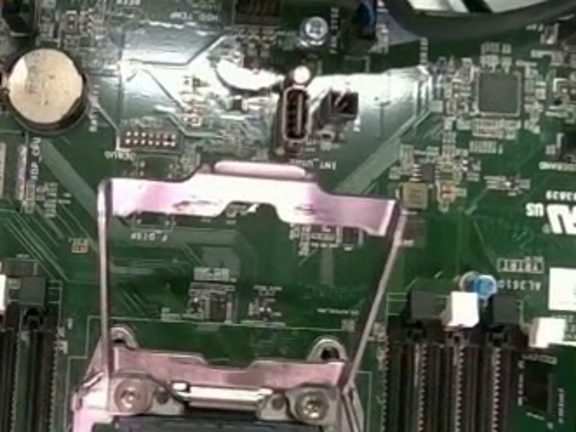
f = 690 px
what depth is the motherboard at (206, 270) at
(in metres) Number only.
0.183
Which one's further back, the spot at (44, 288) or the spot at (357, 249)?
spot at (357, 249)
Is the spot at (66, 401) out past 0.4 meters from the camera? Reply YES or NO.
NO
